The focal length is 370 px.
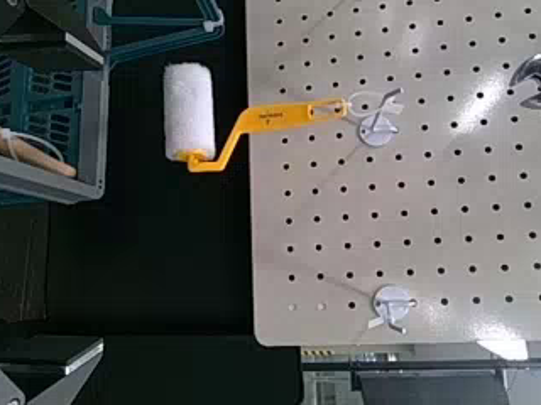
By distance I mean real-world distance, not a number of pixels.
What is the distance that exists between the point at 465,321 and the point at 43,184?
364mm

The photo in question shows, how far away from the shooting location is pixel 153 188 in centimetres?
43.4

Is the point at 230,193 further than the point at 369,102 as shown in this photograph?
Yes

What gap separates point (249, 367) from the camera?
40.1 centimetres

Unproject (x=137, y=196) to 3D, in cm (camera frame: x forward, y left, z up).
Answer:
(43.5, 15.6, 0.7)

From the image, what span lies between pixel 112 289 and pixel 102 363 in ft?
0.280

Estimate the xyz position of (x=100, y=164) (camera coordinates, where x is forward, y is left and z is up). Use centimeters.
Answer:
(31.4, 14.4, 3.2)

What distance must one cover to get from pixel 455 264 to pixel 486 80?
19.2 cm

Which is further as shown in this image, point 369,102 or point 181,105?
point 369,102

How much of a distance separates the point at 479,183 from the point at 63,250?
1.534ft

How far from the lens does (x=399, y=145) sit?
370 millimetres

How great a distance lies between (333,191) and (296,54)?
0.532 feet

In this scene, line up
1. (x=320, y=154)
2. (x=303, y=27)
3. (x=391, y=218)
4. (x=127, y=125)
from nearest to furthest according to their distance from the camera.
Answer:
1. (x=391, y=218)
2. (x=320, y=154)
3. (x=303, y=27)
4. (x=127, y=125)

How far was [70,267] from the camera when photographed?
1.438ft

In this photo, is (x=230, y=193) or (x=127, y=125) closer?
(x=230, y=193)

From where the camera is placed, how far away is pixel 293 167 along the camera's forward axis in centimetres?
38.7

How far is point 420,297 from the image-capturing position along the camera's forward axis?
0.343 m

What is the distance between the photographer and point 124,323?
41.4cm

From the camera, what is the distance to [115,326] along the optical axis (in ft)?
1.363

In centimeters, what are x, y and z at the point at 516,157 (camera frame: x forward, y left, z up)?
(34.8, -24.1, 4.4)

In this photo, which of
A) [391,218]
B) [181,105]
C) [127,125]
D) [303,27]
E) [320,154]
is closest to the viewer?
[181,105]

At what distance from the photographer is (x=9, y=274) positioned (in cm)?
39.9

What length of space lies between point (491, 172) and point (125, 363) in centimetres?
44.1
